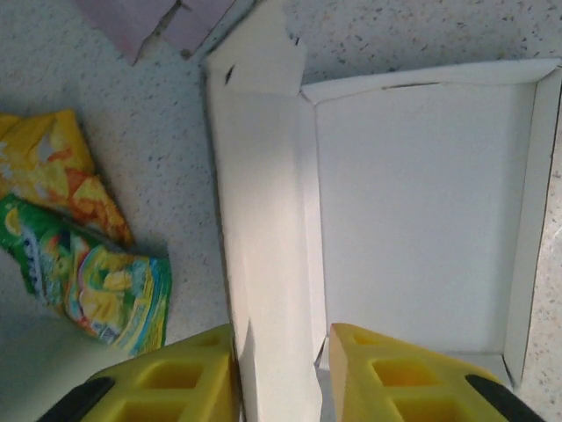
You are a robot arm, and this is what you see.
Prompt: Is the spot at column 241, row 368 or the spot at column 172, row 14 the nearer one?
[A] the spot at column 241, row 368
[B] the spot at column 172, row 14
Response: [A]

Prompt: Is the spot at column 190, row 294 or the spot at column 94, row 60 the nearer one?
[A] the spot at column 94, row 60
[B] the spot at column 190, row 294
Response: [A]

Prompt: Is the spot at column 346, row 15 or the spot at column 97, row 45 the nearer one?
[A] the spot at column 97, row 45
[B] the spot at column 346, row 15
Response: [B]

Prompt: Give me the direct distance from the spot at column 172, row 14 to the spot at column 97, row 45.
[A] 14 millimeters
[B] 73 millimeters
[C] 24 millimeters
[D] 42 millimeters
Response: [B]

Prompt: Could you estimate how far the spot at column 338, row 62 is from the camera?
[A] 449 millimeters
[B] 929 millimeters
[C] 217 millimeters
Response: [C]

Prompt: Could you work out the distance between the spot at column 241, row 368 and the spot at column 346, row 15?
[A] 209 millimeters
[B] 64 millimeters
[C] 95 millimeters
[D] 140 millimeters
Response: [A]

